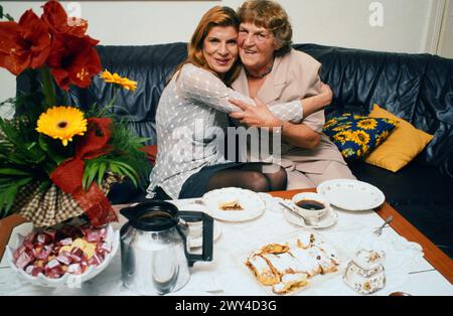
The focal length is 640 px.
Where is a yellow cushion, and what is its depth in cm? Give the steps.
Location: (398, 143)
Edges: (383, 167), (410, 123)
Size in the image = √((410 - 383)² + (167 - 123)²) = 52 px
Real size ≈ 21.8 cm
Distance from the camera = focal length · real size / size in the image = 640 · 21.8 / 52 = 268.3 cm
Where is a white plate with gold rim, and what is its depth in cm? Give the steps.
Location: (351, 194)
Edges: (316, 188), (385, 200)
Size in the image = √((385 - 316)² + (200 - 188)²) = 70 px
Real size ≈ 20.4 cm
Distance from the camera = focal length · real size / size in the image = 640 · 20.4 / 70 = 186.5 cm
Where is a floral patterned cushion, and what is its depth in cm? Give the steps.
Location: (357, 134)
Edges: (327, 135), (394, 128)
Size in the image = √((394 - 327)² + (135 - 128)²) = 67 px
Real size ≈ 27.8 cm
Distance from the camera = focal length · real size / size in the image = 640 · 27.8 / 67 = 265.6 cm
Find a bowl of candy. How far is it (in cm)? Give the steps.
Location: (62, 254)
Edges: (8, 261), (117, 247)
Size in the image = √((117 - 8)² + (261 - 247)²) = 110 px
Real size ≈ 24.0 cm
Distance from the camera = focal length · real size / size in the image = 640 · 24.0 / 110 = 139.6 cm
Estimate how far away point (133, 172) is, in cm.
141.9
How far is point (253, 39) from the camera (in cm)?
224.7
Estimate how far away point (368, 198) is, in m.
1.857
